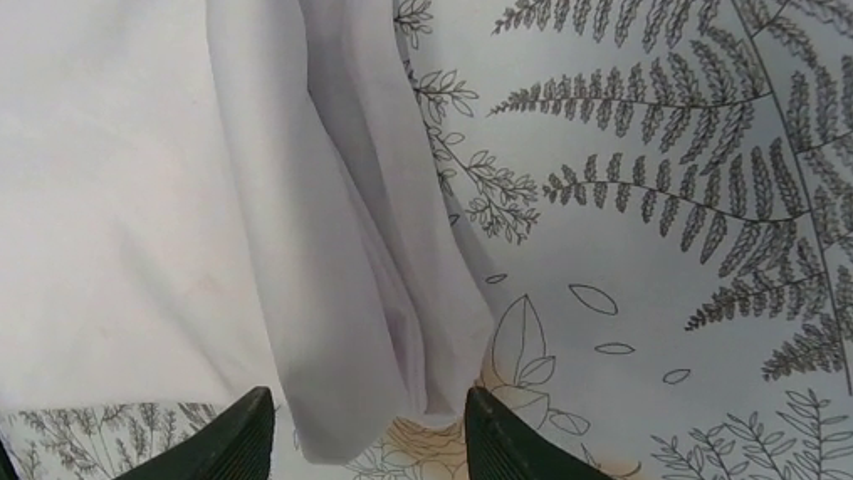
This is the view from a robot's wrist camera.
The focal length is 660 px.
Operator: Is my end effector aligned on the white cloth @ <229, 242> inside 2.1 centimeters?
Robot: nope
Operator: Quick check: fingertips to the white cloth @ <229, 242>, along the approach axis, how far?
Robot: about 7 centimeters
